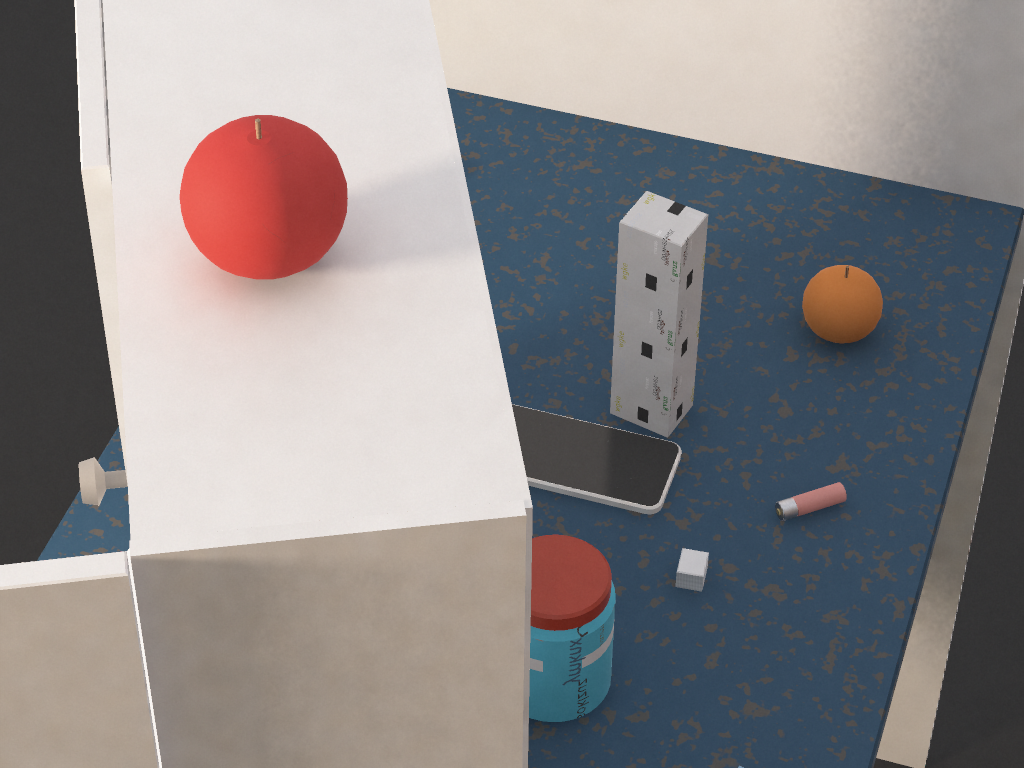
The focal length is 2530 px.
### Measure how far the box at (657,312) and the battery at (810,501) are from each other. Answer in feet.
Roughly 0.6 feet.

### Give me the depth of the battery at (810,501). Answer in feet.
Roughly 5.8 feet.

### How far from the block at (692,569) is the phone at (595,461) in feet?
Roughly 0.4 feet.

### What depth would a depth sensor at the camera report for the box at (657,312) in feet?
Roughly 5.8 feet.

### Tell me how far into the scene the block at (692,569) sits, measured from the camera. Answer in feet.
Roughly 5.7 feet.

